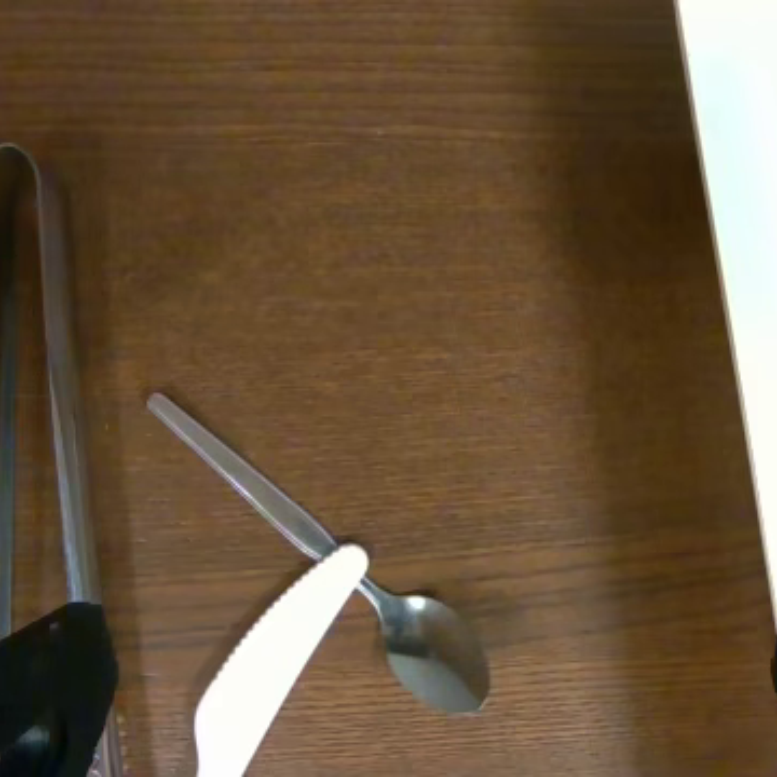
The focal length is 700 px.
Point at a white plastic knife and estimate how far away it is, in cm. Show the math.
Position in the image: (242, 700)
Opposite edges: (242, 638), (299, 673)
Apparent size = √((299 − 242)² + (673 − 638)²) = 67 px
True size ≈ 2.1 cm
Distance from the camera = focal length × true size / apparent size = 700 × 2.1 / 67 = 21.9 cm
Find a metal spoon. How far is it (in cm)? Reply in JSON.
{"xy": [439, 665], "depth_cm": 20.9}
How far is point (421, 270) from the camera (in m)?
0.236
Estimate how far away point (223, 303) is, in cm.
23.1
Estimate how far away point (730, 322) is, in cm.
18.8
